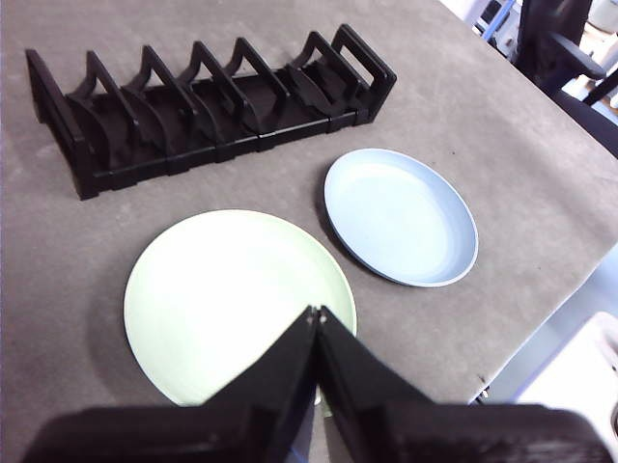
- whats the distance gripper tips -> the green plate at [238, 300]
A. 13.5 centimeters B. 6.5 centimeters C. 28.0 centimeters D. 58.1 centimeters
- C
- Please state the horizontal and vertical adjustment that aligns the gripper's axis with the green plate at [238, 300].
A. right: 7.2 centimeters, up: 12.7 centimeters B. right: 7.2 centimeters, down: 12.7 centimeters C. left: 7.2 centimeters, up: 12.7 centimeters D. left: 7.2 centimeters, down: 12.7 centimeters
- D
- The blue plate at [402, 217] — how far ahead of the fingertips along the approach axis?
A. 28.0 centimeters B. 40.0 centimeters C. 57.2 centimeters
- B
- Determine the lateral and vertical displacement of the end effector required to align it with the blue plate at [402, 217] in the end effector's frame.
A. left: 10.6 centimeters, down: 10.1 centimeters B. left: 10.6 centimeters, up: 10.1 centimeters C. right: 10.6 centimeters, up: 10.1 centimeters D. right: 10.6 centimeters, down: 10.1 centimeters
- D
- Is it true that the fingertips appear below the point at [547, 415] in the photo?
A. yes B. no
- B
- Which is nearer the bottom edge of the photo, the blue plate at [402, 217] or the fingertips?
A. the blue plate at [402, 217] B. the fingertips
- B
